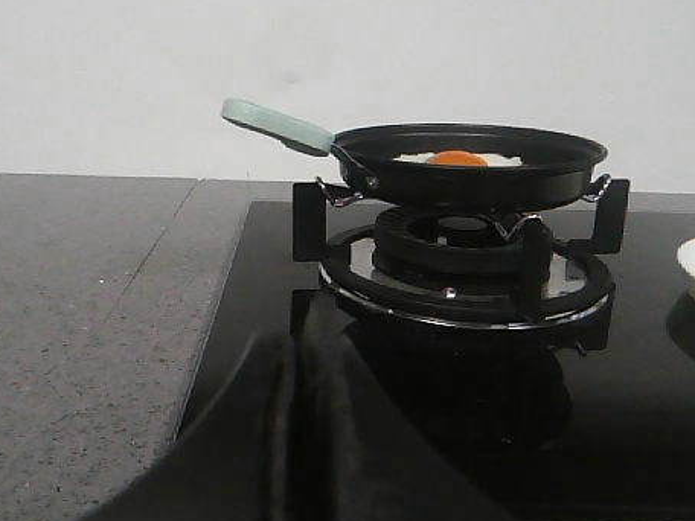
Operator: what depth is the black frying pan @ column 473, row 169 at
Give it in millimeters.
Robot: Roughly 384 mm
Operator: Taking depth into account, what's the distance between the black frying pan @ column 473, row 169 and pixel column 392, row 386? Give it in millimeters.
Robot: Roughly 118 mm
Operator: Estimate the distance from the camera to the pale green handle @ column 275, row 125. Give it in millimeters.
Robot: Roughly 384 mm
Operator: What's the depth of pixel column 403, row 122 in this frame? Give it in millimeters.
Robot: Roughly 734 mm
Operator: Distance of pixel column 529, row 177 from camera < 900 mm? Reply YES or NO.
Robot: YES
Operator: Which sits closer to the camera, pixel column 322, row 389 or pixel column 392, row 386, in this frame?
Robot: Pixel column 322, row 389
